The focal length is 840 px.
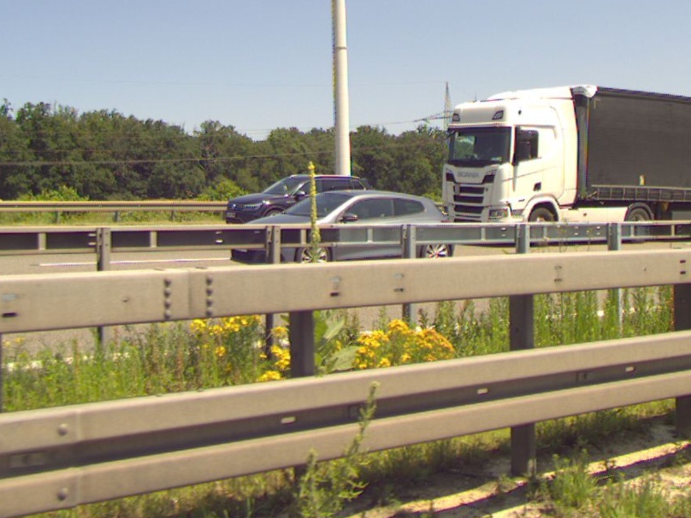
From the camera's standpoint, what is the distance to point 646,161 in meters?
24.2

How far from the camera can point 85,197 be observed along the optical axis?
1044 inches

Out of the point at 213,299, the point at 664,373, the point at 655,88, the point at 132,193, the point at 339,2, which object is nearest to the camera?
the point at 213,299

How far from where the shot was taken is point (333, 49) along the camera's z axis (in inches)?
3028

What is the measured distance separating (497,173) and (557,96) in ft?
8.19

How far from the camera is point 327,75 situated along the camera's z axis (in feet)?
256

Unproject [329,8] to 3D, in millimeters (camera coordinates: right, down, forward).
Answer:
(-1473, -22347, 76693)

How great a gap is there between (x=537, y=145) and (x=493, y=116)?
177 cm

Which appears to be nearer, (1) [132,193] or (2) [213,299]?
(2) [213,299]

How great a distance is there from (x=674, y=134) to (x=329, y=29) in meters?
56.1

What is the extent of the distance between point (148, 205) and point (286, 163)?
27.5 meters

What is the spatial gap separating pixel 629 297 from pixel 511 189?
15.0 metres

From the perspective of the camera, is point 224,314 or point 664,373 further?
point 664,373

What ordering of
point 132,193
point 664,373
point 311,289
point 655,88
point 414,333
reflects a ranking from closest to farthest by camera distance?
point 311,289
point 664,373
point 414,333
point 655,88
point 132,193

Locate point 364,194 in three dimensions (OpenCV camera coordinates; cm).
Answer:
(35, -120, 1620)

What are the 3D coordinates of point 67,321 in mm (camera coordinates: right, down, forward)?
(-968, 209, 2889)

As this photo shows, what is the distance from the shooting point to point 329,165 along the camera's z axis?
7834cm

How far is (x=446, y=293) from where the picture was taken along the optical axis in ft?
12.9

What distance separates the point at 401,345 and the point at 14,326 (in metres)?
3.62

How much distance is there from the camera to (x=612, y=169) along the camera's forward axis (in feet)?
76.5

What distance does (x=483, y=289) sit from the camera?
159 inches

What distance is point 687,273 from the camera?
4946mm
